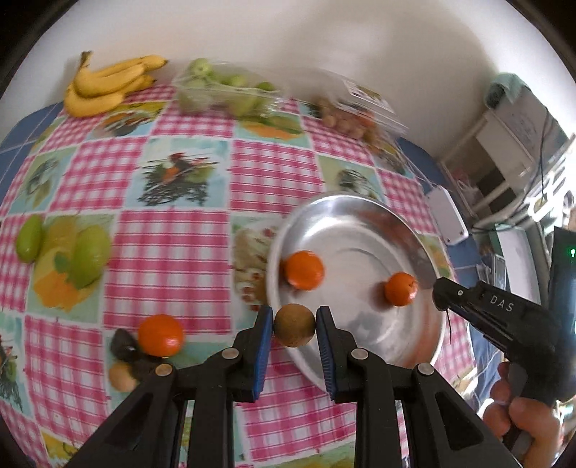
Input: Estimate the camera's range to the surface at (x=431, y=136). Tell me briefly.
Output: Estimated at 50.0 cm.
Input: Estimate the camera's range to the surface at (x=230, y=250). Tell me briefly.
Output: Estimated at 21.1 cm.
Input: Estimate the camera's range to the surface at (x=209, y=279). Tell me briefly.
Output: Estimated at 19.2 cm.
